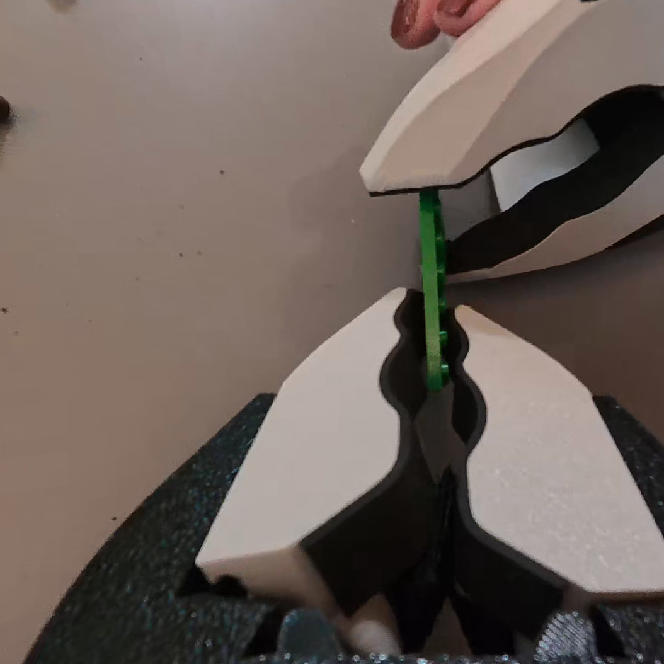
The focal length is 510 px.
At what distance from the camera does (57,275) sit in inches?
5.53

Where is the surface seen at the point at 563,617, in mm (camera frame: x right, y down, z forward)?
(28, 34, 54)

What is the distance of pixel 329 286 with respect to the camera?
0.150m

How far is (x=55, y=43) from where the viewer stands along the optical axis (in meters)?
0.159

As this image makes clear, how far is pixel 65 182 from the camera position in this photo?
148 millimetres

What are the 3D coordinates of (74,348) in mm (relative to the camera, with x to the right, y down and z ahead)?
(-57, 5, 136)

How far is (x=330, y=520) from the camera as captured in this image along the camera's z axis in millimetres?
71

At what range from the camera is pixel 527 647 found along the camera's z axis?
4.87 inches

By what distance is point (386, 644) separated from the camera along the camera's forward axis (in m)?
0.123

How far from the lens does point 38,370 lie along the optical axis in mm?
133

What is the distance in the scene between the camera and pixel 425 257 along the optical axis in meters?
0.118
